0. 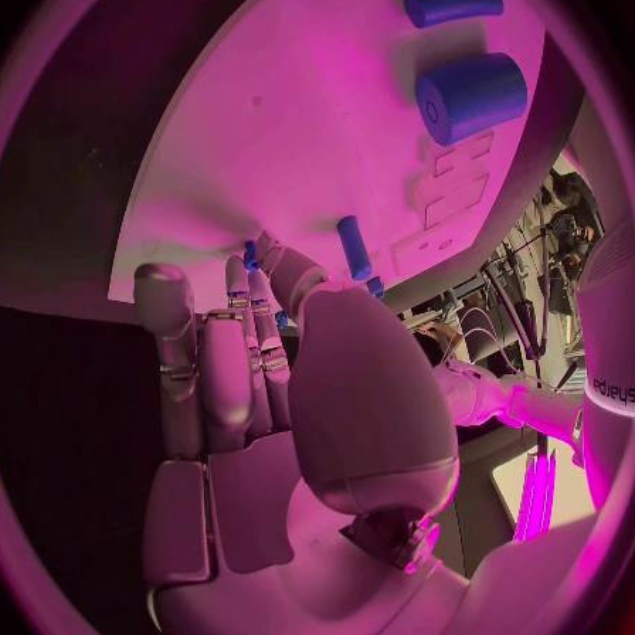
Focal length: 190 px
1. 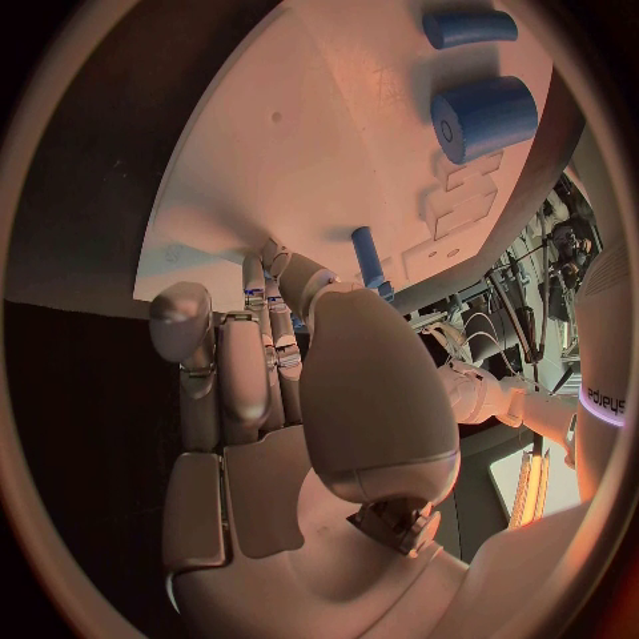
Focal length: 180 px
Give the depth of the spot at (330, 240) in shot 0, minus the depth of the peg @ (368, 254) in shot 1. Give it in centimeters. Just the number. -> 4.8
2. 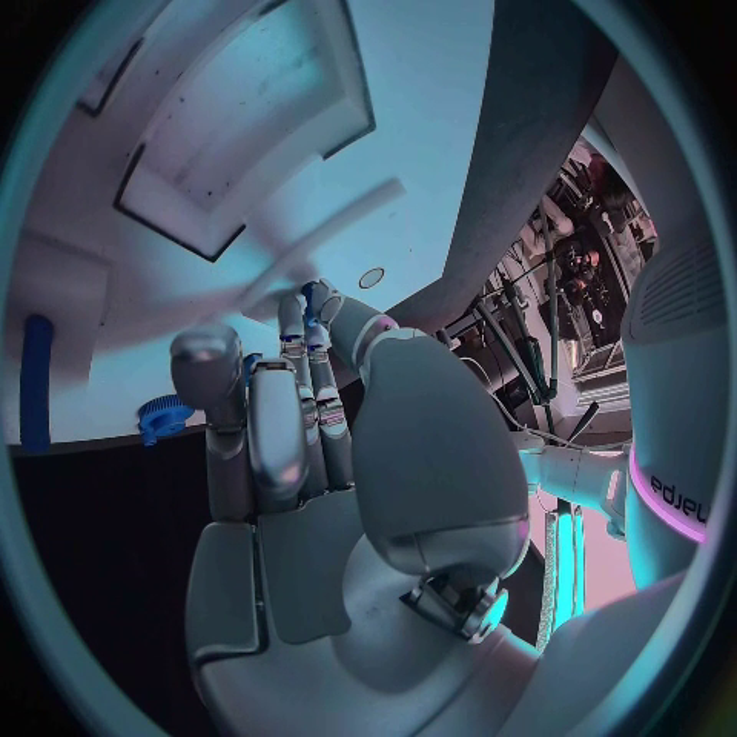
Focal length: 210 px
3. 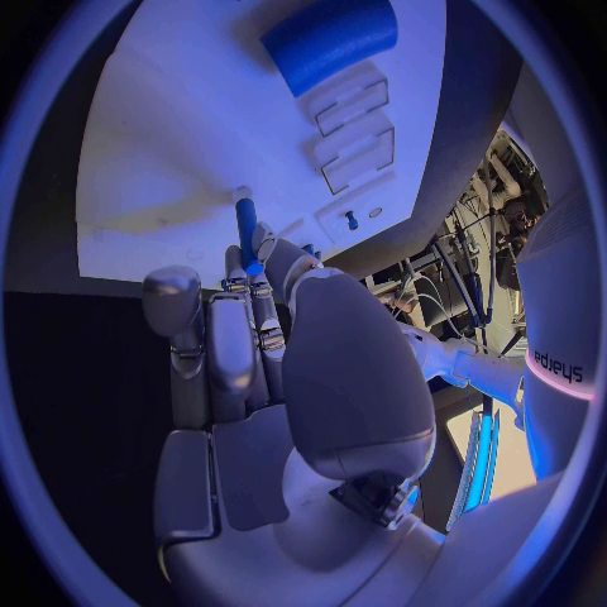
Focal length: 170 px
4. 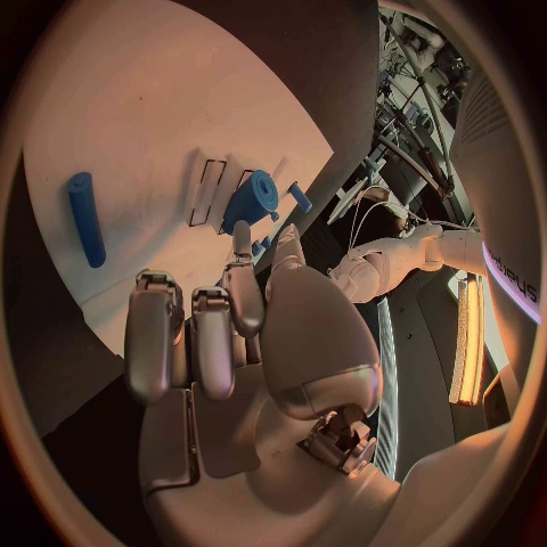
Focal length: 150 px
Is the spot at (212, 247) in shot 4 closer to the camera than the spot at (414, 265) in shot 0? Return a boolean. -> True
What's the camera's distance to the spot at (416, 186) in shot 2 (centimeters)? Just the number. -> 9.9
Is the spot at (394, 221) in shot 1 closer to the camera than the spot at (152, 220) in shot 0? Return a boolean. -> False
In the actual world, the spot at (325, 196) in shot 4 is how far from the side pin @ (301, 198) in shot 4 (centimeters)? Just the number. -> 34.8
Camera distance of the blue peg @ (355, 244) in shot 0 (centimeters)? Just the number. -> 13.3
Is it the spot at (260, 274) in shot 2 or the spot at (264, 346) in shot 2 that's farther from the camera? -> spot at (264, 346) in shot 2
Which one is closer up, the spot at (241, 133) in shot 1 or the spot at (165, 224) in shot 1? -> spot at (241, 133) in shot 1
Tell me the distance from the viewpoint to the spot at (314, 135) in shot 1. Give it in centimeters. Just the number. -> 7.2
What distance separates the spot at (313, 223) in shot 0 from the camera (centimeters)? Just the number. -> 14.8
